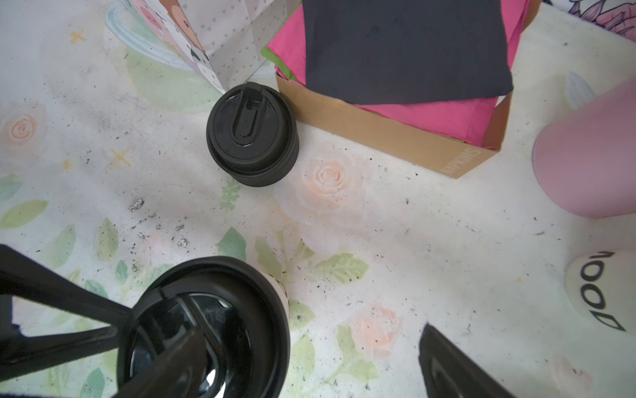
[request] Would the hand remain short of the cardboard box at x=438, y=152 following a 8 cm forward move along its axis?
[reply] yes
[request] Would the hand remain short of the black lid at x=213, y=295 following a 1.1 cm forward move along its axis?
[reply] yes
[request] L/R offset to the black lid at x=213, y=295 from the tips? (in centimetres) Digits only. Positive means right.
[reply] -5.3
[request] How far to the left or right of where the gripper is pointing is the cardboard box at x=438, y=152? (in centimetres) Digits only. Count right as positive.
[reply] +11.6
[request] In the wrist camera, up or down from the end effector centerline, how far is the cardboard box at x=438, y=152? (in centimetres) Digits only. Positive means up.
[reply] +3.8
